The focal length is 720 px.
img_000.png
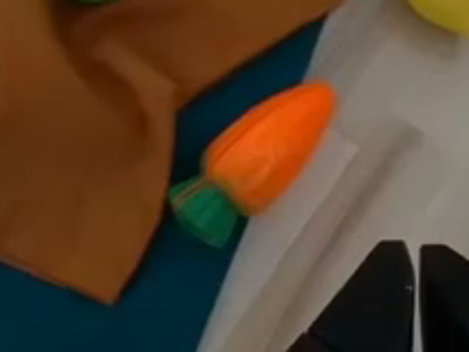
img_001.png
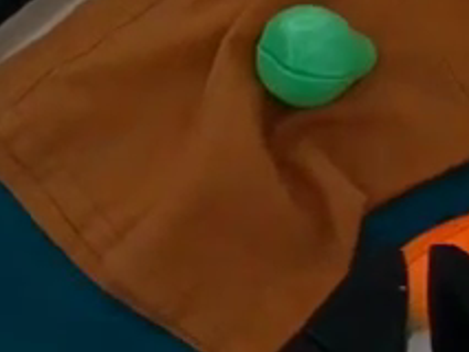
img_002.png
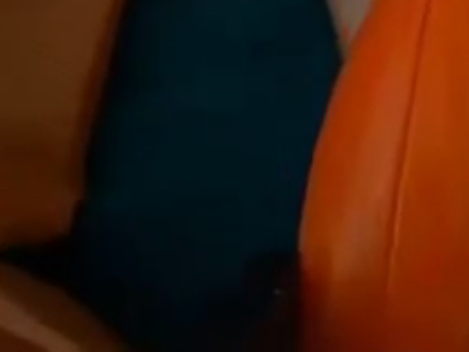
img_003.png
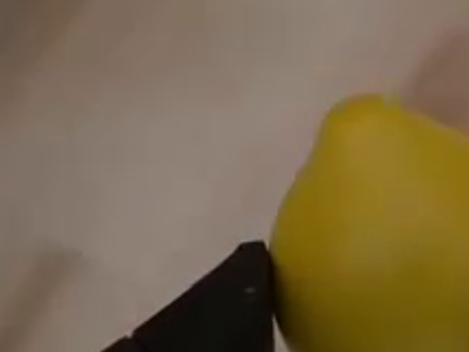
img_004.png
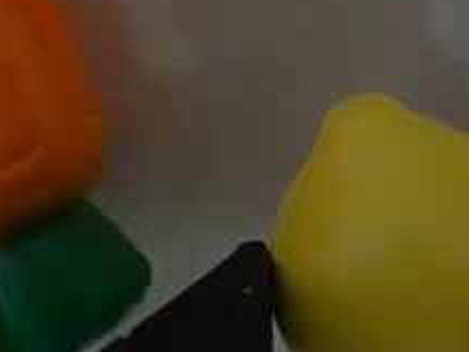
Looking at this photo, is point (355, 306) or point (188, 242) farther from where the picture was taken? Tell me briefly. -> Point (188, 242), I'd say.
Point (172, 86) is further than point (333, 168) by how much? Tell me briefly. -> Something like 32 mm.
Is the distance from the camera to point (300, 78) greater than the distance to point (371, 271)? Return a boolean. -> true
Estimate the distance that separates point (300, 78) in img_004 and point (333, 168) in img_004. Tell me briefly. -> Around 35 mm.
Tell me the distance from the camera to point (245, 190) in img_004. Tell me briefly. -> It's 132 mm away.
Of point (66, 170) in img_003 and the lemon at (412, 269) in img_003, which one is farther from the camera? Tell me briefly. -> I'd go with point (66, 170) in img_003.
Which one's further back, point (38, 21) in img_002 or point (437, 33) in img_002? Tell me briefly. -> Point (38, 21) in img_002 is further.
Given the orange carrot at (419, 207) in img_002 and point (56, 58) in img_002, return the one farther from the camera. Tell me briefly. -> Farther: point (56, 58) in img_002
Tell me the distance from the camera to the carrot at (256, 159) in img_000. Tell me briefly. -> Around 318 mm.
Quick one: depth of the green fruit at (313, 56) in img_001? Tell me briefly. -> Looks like 340 mm.
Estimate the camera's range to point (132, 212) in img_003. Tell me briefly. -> Maybe 251 mm.
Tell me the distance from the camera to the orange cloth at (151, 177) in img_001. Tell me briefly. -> It's 369 mm away.
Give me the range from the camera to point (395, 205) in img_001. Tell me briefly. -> About 357 mm.
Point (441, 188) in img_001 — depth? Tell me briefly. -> It's about 357 mm away.
